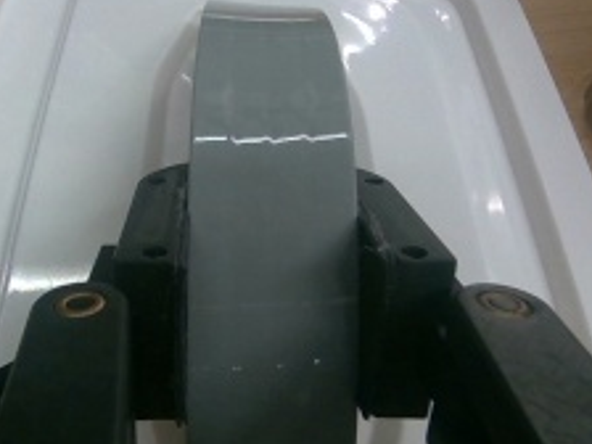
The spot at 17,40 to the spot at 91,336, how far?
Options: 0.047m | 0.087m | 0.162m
0.162m

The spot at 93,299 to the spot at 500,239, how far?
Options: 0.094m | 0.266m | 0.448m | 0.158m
0.158m

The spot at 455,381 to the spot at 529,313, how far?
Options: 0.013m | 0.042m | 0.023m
0.013m

